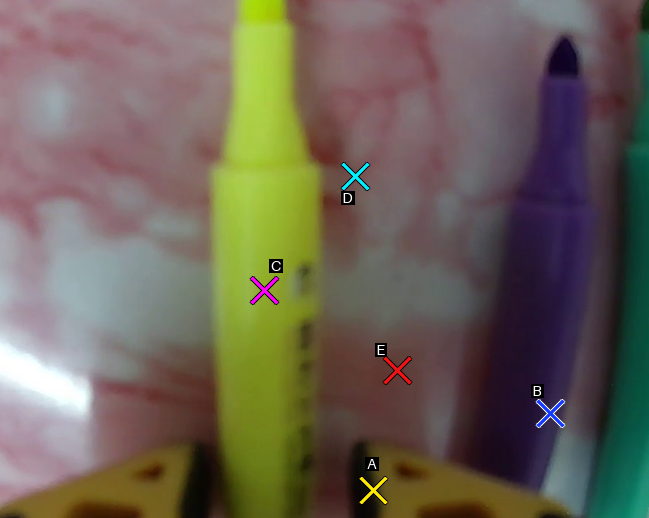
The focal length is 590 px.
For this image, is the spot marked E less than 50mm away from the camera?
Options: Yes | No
No
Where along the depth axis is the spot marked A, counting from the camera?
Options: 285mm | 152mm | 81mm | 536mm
81mm
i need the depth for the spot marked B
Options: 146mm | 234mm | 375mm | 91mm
91mm
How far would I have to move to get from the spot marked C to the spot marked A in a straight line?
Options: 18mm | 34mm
34mm
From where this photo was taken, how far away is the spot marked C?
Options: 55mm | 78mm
78mm
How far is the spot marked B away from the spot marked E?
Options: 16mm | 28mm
28mm
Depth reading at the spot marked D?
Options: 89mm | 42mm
89mm
